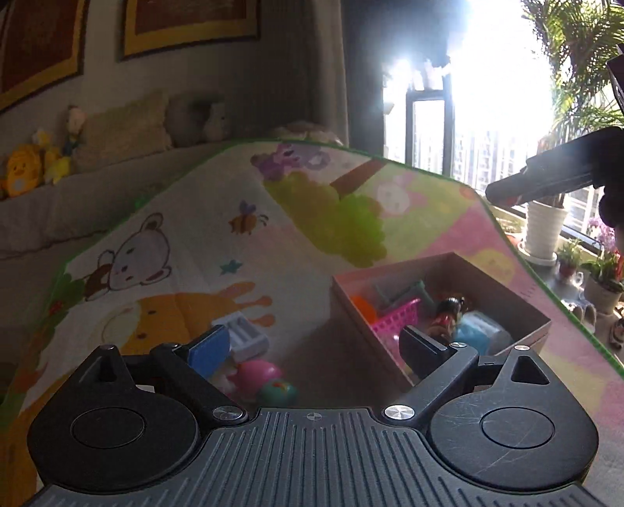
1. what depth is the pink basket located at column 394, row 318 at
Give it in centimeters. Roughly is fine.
Depth: 29 centimeters.
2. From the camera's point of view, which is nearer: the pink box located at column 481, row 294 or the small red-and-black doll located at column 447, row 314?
Looks like the small red-and-black doll.
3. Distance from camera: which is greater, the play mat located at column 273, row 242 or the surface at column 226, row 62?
Probably the surface at column 226, row 62.
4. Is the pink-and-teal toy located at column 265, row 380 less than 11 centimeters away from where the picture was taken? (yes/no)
no
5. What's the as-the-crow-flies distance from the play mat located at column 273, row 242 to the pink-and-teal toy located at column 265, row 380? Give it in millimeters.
Approximately 336 millimeters.
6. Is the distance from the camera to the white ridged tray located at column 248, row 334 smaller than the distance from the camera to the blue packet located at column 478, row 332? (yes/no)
no
